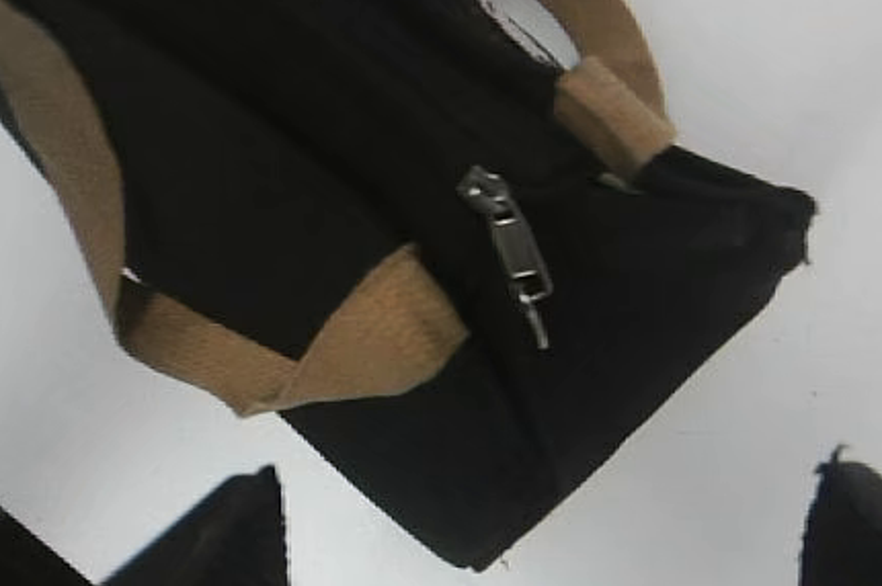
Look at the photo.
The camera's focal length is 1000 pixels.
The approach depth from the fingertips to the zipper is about 118 mm.
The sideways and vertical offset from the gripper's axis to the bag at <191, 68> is 83 mm left and 32 mm up.
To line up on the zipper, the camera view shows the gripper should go up.
